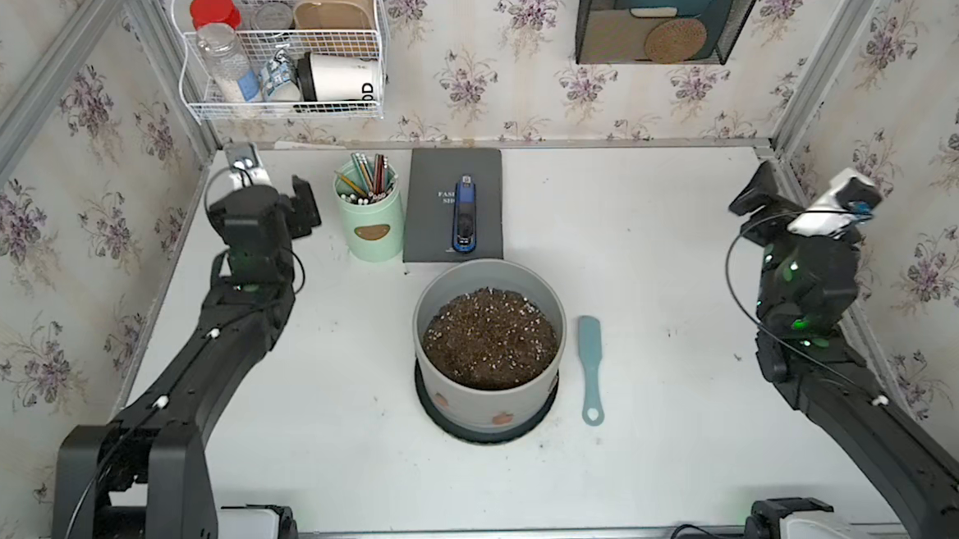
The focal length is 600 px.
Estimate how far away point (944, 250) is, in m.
0.888
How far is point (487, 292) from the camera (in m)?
0.893
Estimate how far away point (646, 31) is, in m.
0.978
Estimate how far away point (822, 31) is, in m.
1.075
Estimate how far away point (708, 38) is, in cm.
99.5
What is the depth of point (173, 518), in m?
0.411
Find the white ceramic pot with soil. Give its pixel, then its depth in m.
(488, 334), 0.853 m
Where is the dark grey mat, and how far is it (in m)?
(432, 172), 1.123 m
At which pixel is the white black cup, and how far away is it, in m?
(320, 78), 0.944 m
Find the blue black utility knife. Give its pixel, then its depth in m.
(465, 191), 1.058 m
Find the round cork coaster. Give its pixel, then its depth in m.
(674, 40), 0.991 m
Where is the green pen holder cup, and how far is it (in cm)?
(371, 207), 92.9 cm
